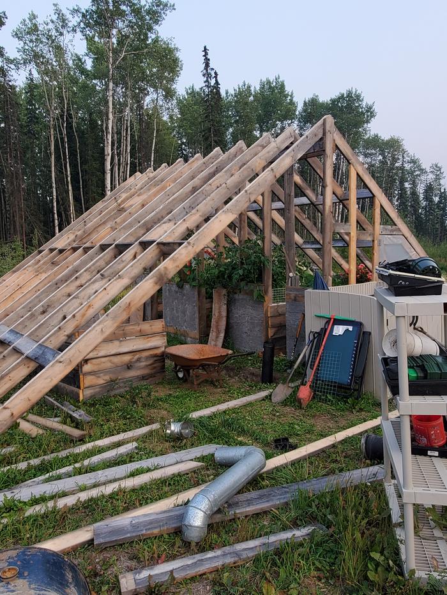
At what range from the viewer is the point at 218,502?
2.96 meters

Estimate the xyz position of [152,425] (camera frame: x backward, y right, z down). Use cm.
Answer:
(-485, -79, 142)

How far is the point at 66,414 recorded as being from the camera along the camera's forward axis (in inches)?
202

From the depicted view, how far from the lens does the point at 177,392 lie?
622cm

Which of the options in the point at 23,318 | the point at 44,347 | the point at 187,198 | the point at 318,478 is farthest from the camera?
the point at 187,198

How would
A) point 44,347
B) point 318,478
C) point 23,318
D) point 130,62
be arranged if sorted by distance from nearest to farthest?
point 318,478
point 44,347
point 23,318
point 130,62

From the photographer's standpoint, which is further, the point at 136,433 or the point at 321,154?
the point at 321,154

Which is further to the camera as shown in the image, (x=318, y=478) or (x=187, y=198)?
(x=187, y=198)

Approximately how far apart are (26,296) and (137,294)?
9.18 feet

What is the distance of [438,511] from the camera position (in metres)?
2.93

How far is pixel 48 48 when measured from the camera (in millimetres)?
22188

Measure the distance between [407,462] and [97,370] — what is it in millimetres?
4524

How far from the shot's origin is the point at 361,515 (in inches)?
114

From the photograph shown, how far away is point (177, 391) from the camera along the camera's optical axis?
630 cm

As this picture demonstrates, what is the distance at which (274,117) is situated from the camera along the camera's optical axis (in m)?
39.8

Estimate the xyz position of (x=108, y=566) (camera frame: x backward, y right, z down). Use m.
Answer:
(-2.67, -0.70, 1.65)

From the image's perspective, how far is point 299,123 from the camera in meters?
42.2

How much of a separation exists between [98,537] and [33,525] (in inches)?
21.1

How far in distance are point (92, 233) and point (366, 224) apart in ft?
16.8

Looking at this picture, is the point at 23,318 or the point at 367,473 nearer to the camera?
the point at 367,473

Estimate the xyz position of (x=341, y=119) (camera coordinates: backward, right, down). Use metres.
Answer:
(-39.34, 10.66, -16.03)

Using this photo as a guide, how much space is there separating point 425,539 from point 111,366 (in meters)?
4.47

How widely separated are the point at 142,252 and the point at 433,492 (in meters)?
4.41
